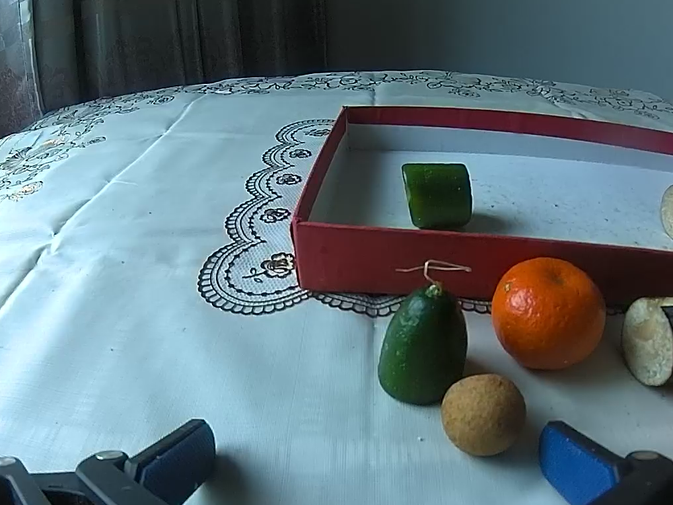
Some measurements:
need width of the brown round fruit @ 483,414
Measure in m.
0.027m
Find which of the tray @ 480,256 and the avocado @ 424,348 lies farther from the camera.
The tray
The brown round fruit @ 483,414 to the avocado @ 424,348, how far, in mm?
30mm
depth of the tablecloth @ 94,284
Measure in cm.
22.5cm
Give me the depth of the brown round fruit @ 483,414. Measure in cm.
14.2cm
